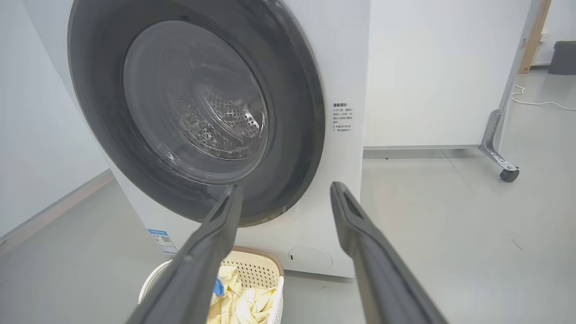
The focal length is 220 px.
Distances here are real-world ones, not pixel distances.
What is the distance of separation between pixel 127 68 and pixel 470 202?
41.08 inches

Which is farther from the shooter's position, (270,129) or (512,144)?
(512,144)

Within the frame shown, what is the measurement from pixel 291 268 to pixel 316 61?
49.9cm

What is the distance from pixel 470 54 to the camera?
2.588ft

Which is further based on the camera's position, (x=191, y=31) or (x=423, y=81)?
(x=423, y=81)

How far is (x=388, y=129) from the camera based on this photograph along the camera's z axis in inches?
38.23

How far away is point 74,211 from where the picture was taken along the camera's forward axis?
3.300ft

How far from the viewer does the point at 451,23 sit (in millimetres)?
751

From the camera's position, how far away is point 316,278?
591 millimetres

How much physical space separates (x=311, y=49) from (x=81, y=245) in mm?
1058

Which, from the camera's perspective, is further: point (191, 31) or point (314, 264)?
point (314, 264)

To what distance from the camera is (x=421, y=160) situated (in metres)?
1.01

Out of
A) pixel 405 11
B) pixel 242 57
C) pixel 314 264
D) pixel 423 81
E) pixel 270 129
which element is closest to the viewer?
pixel 242 57

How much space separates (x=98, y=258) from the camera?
740 mm

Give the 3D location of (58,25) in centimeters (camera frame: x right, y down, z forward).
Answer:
(-40.8, -24.0, 37.1)

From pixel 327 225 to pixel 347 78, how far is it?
297 millimetres

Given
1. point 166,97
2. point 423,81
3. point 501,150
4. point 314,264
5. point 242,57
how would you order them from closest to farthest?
1. point 242,57
2. point 166,97
3. point 314,264
4. point 423,81
5. point 501,150

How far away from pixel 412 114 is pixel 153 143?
0.94 metres

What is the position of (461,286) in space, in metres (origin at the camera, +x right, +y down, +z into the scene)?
(0.421, 0.306, 0.523)

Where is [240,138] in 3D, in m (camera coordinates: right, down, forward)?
(-0.096, -0.046, 0.465)

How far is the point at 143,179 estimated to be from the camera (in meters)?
0.49

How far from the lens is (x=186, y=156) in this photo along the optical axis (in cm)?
50.4

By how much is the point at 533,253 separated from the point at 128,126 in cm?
104.7
